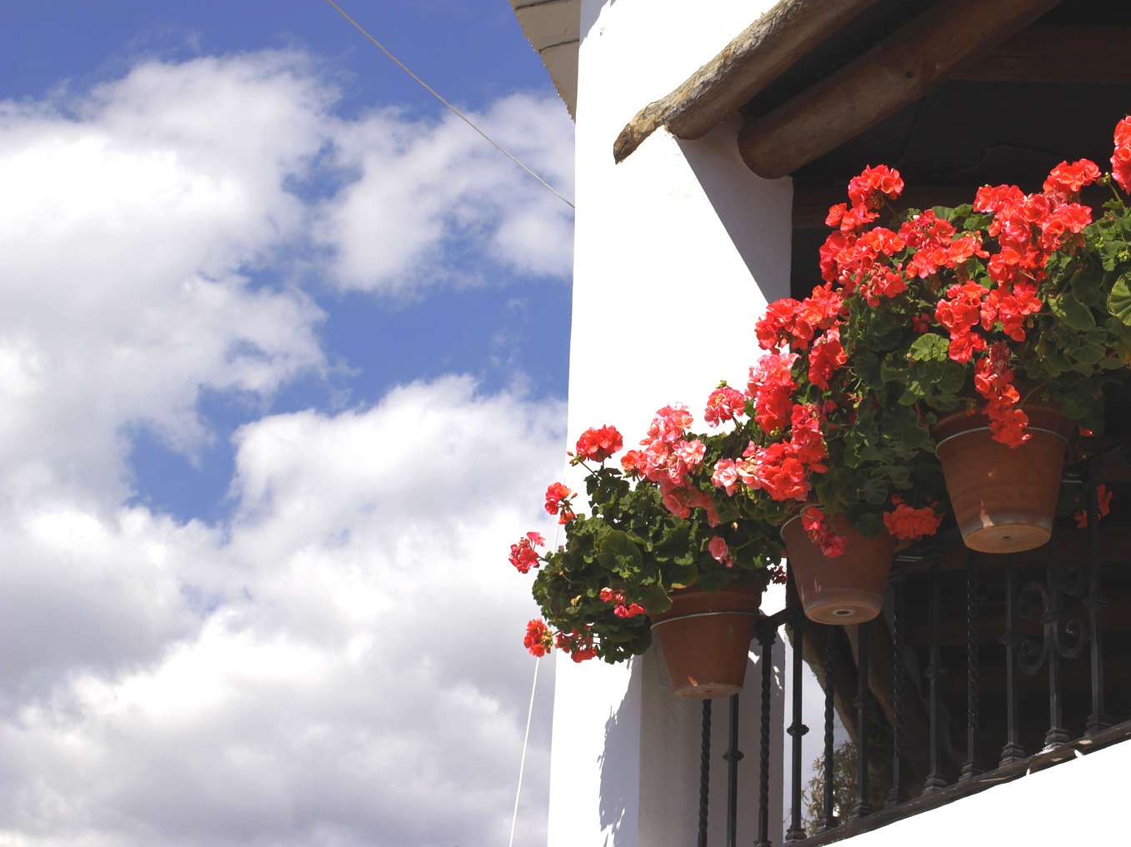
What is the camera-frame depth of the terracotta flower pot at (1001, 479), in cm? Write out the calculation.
Opposite edges: (1027, 404), (1027, 550)
Physical size across the view ~ 31.6 cm
Size in the image = 550 - 404 = 146 px
Focal length ~ 1720 px
Depth = focal length * physical size / size in the image = 1720 * 31.6 / 146 = 372.3 cm
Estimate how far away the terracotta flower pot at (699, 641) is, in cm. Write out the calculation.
Opposite edges: (697, 587), (697, 699)
Physical size across the view ~ 28.3 cm
Size in the image = 699 - 587 = 112 px
Depth = focal length * physical size / size in the image = 1720 * 28.3 / 112 = 434.6 cm
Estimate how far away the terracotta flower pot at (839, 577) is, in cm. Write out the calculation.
Opposite edges: (783, 540), (895, 540)
Physical size across the view ~ 26.4 cm
Size in the image = 895 - 783 = 112 px
Depth = focal length * physical size / size in the image = 1720 * 26.4 / 112 = 405.4 cm
